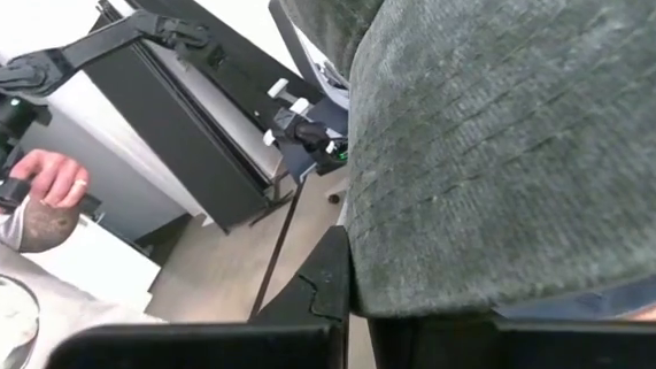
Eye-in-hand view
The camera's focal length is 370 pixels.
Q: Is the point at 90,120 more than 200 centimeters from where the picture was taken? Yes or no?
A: yes
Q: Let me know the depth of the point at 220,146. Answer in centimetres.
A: 304
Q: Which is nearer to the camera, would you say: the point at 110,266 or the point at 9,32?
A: point at 9,32
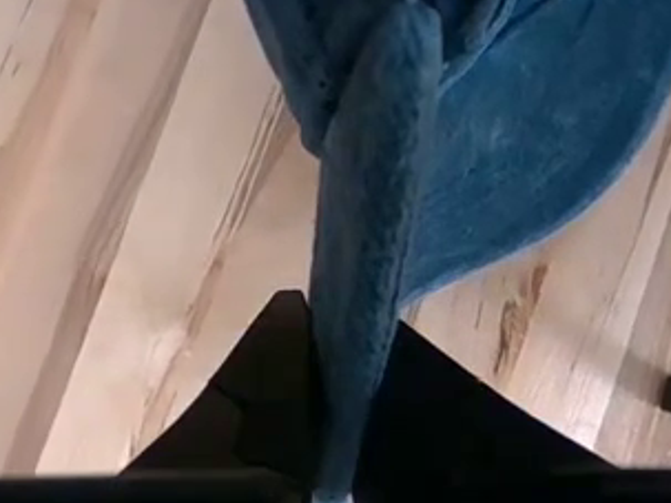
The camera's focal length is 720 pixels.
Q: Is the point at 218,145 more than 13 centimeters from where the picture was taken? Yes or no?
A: yes
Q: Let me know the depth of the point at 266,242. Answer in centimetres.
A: 31
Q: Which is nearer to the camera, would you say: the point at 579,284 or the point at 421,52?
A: point at 421,52
